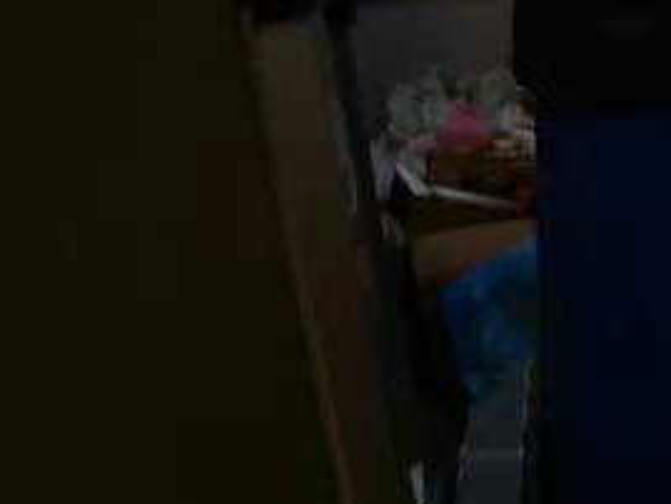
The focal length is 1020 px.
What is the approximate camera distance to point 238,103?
0.885 metres

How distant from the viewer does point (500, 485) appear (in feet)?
0.271

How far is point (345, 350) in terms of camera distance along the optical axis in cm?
95.4

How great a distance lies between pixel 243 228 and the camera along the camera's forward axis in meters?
0.905

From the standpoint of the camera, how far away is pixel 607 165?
0.229 ft

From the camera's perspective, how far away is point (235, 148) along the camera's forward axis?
0.888 meters

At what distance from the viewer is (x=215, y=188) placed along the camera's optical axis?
35.26 inches

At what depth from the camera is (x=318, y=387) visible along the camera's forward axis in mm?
949

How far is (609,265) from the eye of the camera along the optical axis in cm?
7.5

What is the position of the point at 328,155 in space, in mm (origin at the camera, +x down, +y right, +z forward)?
(-89, -5, 959)

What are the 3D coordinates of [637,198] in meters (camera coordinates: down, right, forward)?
(-0.004, 0.021, 0.070)

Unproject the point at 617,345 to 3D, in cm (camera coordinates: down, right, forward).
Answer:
(0.7, 2.2, 7.7)
